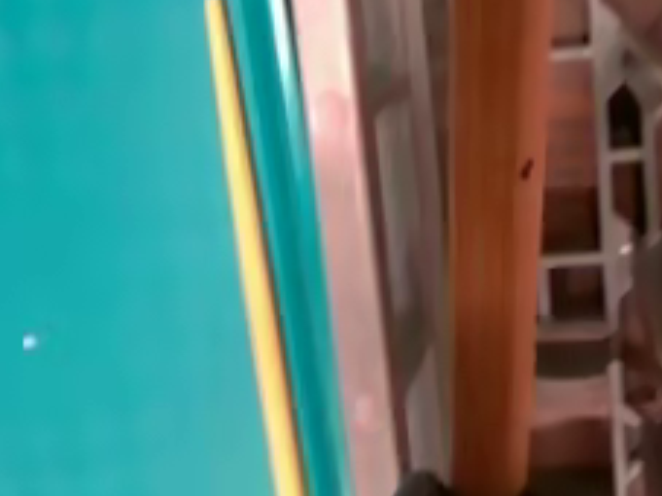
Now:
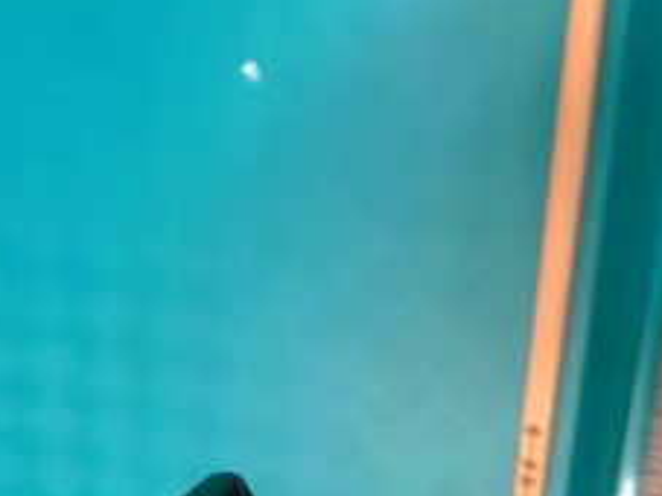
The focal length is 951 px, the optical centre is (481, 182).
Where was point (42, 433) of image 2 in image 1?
out of view
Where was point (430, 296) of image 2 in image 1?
[196, 470]
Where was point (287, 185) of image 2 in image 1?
[73, 408]
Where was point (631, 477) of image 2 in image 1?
out of view
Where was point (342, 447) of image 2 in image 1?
out of view
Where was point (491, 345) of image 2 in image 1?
out of view
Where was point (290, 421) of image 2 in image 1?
out of view
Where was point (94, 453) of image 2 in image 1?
out of view
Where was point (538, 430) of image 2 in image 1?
out of view
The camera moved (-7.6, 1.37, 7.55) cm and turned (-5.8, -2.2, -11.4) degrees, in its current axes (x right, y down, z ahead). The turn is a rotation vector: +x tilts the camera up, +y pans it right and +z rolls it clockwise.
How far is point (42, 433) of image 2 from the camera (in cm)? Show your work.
Same point in image 1: out of view, so can't triangulate
Depth ≈ 25.5 cm
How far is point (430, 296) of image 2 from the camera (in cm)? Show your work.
Same point in image 1: (196, 470)
Lens distortion: small
Corrected for the turn = (196, 470) rotated by (5.8, 2.2, 11.4) degrees = (201, 310)
Parallax in x = 201 - 430 = -229 px
Pixels from centre = 201 - 481 = -280 px
Depth = (focal length * move right - pixels from centre * move ahead) / parallax = (951 * (-7.6) - (-280) * 7.55) / (-229) = (-7227.6 - (-2114)) / (-229) = -5113.6 / (-229) = 22.3 cm
